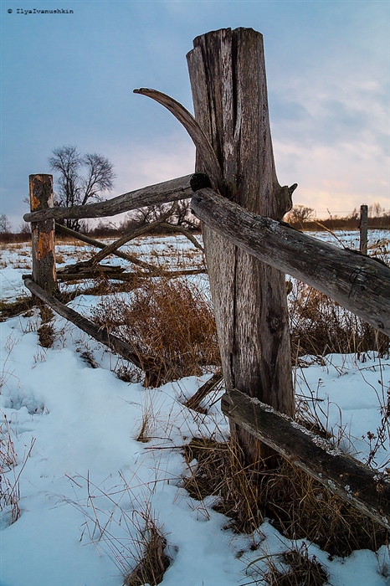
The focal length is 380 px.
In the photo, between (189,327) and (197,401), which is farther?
(189,327)

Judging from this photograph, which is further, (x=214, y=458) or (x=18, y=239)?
(x=18, y=239)

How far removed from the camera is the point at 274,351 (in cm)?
190

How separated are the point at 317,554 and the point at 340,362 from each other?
2.12m

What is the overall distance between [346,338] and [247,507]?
2.59 m

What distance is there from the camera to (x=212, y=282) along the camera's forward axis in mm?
2068

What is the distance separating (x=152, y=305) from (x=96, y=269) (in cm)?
172

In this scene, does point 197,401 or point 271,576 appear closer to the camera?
point 271,576

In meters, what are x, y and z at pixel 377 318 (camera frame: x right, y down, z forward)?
(0.47, 0.07, 1.00)

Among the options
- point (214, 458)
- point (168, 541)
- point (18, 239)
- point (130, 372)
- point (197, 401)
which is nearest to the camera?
point (168, 541)

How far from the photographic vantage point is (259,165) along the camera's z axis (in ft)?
5.92

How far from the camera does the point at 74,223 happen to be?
1212 inches

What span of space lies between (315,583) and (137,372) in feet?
7.45

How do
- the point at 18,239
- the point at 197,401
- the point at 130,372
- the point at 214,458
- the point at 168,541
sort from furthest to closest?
the point at 18,239 > the point at 130,372 > the point at 197,401 > the point at 214,458 > the point at 168,541

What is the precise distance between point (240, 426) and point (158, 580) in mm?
729

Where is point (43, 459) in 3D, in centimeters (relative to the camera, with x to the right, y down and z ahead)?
(-92, 101, 232)

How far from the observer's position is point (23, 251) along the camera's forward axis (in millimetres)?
13039

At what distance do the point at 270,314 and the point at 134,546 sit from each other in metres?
1.18

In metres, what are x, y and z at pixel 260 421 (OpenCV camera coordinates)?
(0.30, 0.58, 1.73)

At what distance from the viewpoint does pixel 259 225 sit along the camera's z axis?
4.64ft

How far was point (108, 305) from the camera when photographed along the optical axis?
175 inches

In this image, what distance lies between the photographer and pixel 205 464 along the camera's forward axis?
2.06m

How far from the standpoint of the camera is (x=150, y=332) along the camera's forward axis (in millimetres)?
3625
